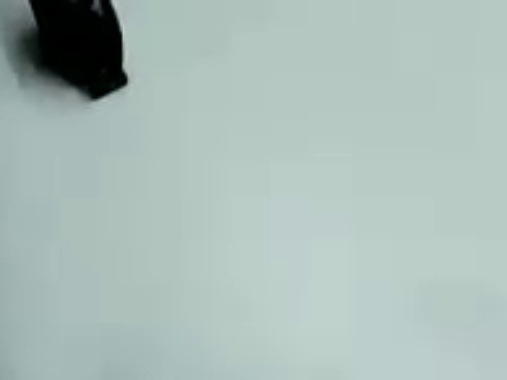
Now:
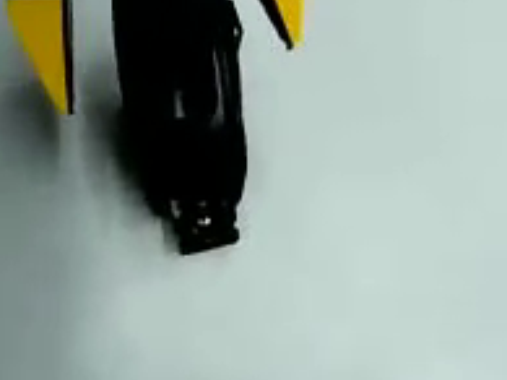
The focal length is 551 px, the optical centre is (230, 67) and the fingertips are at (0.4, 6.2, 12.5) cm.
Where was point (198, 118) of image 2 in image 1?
[84, 2]
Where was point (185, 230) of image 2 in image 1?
[92, 83]
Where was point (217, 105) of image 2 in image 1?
out of view
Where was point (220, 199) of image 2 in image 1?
[110, 61]
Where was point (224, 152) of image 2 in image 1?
[105, 21]
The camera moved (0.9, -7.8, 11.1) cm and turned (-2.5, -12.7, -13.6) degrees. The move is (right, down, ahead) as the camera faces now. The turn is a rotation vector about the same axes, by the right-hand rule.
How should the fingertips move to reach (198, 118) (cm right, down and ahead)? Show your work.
Match in image 1: (84, 2)
Lens distortion: small
With the camera's turn undone = (84, 2) rotated by (2.5, 12.7, 13.6) degrees = (229, -38)
Shift in y = -38 − 118 = -156 px
Pixels from centre = -38 − 67 = -105 px
Depth = (focal length × move down − pixels from centre × move ahead) / shift = (551 × (-7.8) − (-105) × 11.1) / (-156) = (-4297.8 − (-1165.5)) / (-156) = -3132.3 / (-156) = 20.1 cm
Right of the camera = (x − centre x) × depth / focal length = (198 − 230) × 20.1 / 551 = -1.2 cm
Down from the camera = (y − centre y) × depth / focal length = (118 − 67) × 20.1 / 551 = 1.9 cm
From the fingertips = (right, down, depth) − fingertips = (-1.2, 1.9, 20.1) − (0.4, 6.2, 12.5) = (-1.6, -4.3, 7.6) cm
Is that point where the fingertips would close? no
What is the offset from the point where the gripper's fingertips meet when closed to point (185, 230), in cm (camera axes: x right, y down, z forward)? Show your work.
Match in image 1: (92, 83)
Lens distortion: small
With the camera's turn undone = (92, 83) rotated by (2.5, 12.7, 13.6) degrees = (219, 41)
Shift in y = 41 − 230 = -189 px
Pixels from centre = 41 − 67 = -26 px
Depth = (focal length × move down − pixels from centre × move ahead) / shift = (551 × (-7.8) − (-26) × 11.1) / (-189) = (-4297.8 − (-288.6)) / (-189) = -4009.2 / (-189) = 21.2 cm
Right of the camera ≈ -1.8 cm
Down from the camera ≈ 6.5 cm
From the fingertips = (right, down, depth) − fingertips = (-1.8, 6.5, 21.2) − (0.4, 6.2, 12.5) = (-2.2, 0.3, 8.7) cm
Is that point where the fingertips would close? no
